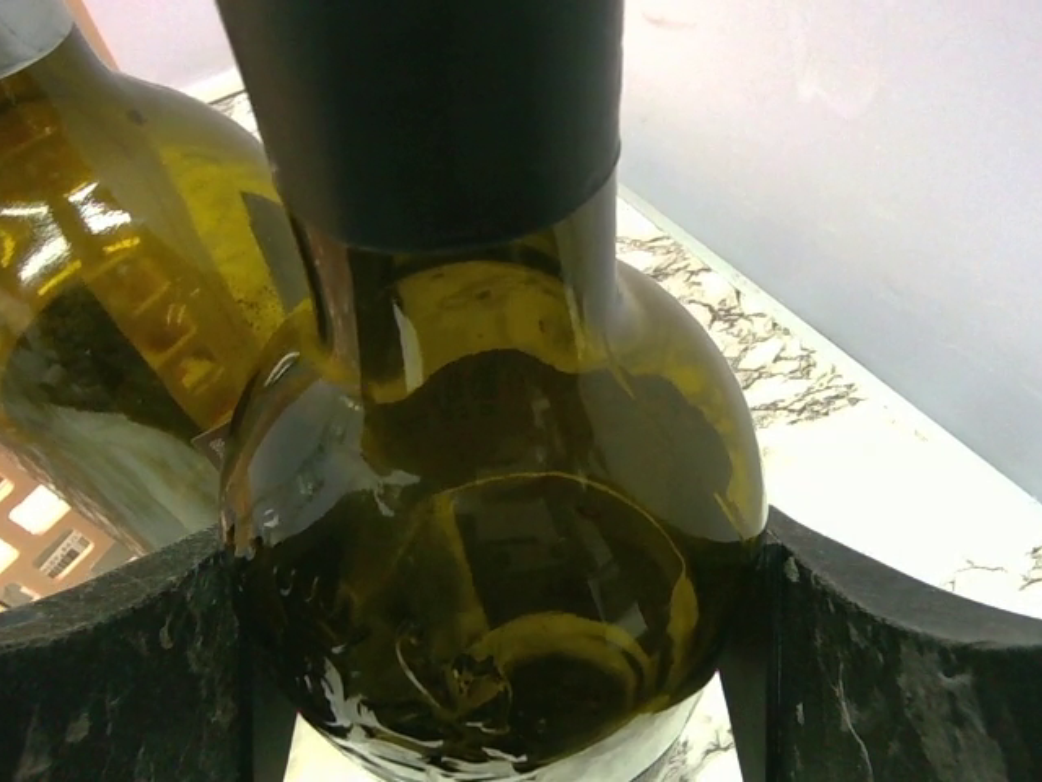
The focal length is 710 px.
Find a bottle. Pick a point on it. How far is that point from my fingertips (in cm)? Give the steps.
Where the fingertips would meet: at (516, 485), depth ≈ 14.9 cm
Bottle: at (492, 479), depth ≈ 7.9 cm
Forward = object depth − fingertip depth = 7.9 − 14.9 = -7.0 cm
Right of the fingertips ≈ 0.0 cm
Down from the fingertips ≈ -0.9 cm
Total distance = √(forward² + right² + down²) = √((-7.0)² + 0.0² + (-0.9)²) = 7.1 cm
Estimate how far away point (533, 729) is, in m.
0.086
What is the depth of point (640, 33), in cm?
39.4
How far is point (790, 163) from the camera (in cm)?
35.5
